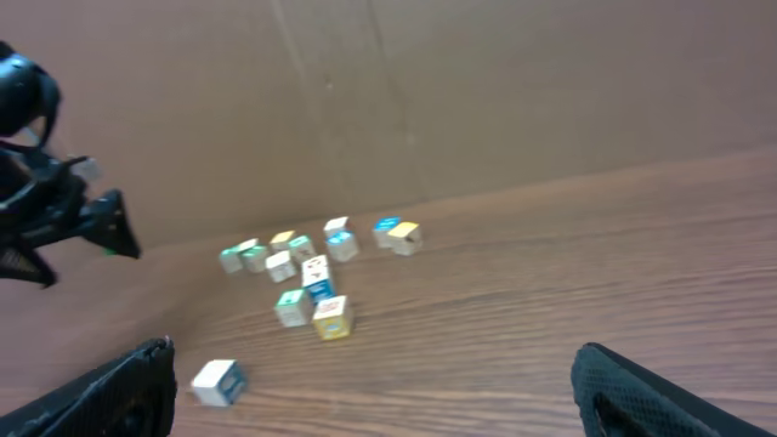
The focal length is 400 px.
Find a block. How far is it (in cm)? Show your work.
Location: (220, 380)
Opposite edges: (201, 401), (237, 365)
Apparent size = sqrt((237 - 201)^2 + (401 - 365)^2) = 51 px
Real size ≈ 4.5 cm
Depth = focal length * real size / apparent size = 400 * 4.5 / 51 = 35.3 cm
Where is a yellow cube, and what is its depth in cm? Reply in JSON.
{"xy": [279, 243], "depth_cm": 60.5}
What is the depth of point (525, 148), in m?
0.572
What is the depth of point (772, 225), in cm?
36.0
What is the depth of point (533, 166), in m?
0.581
